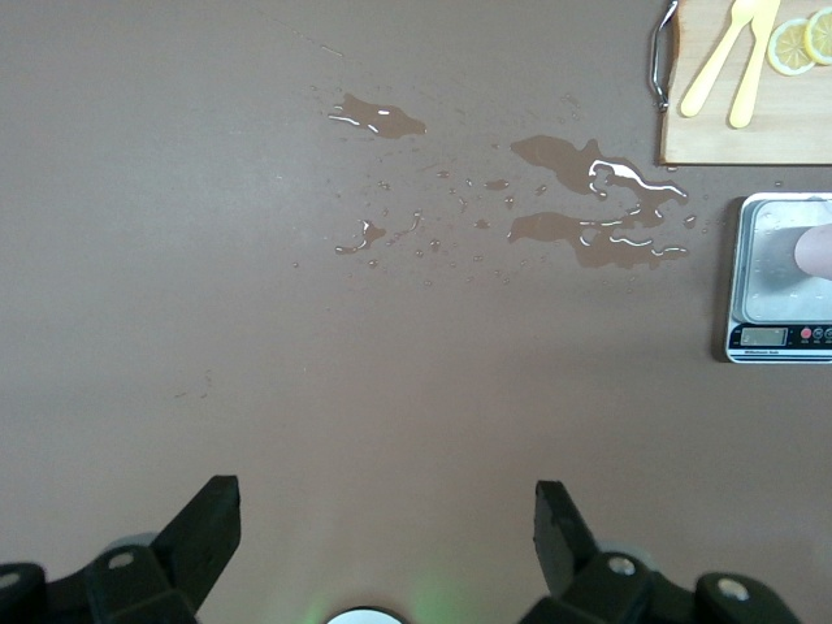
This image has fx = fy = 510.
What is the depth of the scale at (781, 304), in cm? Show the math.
Real size: about 20.3 cm
Opposite edges: (778, 193), (778, 362)
Size in the image = 362 - 193 = 169 px
Depth = focal length * real size / size in the image = 510 * 20.3 / 169 = 61.3 cm
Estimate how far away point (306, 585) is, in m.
0.703
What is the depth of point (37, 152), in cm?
60.1
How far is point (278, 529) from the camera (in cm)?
68.8
